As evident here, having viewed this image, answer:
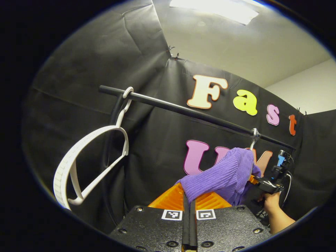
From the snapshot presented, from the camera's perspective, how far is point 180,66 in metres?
0.810

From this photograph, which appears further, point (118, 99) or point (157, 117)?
point (157, 117)

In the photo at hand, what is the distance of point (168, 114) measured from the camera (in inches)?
27.42

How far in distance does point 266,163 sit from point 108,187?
1.090m

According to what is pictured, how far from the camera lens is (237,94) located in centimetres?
70.3

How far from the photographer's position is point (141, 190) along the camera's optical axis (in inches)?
23.98

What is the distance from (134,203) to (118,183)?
0.222 metres

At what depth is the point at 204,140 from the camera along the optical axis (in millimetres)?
650

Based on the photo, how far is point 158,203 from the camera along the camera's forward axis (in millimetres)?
78

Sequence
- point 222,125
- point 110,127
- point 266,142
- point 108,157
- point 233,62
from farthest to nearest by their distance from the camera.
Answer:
point 233,62 → point 266,142 → point 222,125 → point 108,157 → point 110,127

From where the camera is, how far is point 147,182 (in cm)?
61.7

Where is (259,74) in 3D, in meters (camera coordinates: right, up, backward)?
(1.818, 1.268, -1.502)

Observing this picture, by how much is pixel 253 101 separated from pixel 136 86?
0.843 meters

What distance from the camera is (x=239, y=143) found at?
23.91 inches

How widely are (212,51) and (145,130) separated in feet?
6.666

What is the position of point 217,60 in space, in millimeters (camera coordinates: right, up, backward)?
(908, 1501, -1708)

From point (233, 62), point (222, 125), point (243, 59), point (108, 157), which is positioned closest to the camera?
point (108, 157)

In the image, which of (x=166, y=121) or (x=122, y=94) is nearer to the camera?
(x=122, y=94)

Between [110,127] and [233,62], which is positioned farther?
[233,62]

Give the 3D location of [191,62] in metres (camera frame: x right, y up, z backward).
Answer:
(0.178, 0.642, -0.829)

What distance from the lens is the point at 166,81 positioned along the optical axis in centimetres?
76.4

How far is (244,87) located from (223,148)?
61.8 centimetres

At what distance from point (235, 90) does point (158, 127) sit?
0.669m
